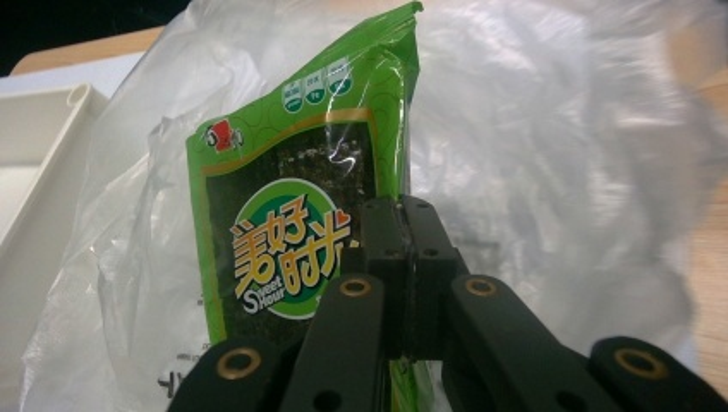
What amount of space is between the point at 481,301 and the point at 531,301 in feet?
0.393

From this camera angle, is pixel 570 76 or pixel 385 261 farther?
pixel 570 76

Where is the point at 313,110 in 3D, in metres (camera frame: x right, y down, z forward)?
(-0.017, -0.033, 0.130)

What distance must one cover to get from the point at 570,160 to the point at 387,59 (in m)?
0.120

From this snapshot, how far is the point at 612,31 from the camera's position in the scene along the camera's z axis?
21.1 cm

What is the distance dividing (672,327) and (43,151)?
474 mm

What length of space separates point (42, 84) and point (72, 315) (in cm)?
37.2

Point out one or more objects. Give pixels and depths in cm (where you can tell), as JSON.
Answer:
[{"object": "green seaweed snack packet", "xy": [296, 213], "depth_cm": 13.2}, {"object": "clear plastic bag", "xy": [557, 155]}]

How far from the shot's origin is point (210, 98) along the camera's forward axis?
0.775 feet

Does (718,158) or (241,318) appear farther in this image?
(718,158)

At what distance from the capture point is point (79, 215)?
0.770 feet

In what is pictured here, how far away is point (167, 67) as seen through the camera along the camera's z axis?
215 mm

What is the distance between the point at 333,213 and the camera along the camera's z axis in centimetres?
12.4

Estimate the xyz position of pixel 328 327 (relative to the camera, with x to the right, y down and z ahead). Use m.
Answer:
(-0.006, 0.020, 0.061)

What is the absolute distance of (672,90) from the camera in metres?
0.193

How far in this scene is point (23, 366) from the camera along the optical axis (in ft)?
0.704

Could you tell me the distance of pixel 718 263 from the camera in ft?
0.522

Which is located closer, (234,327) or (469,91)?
(234,327)
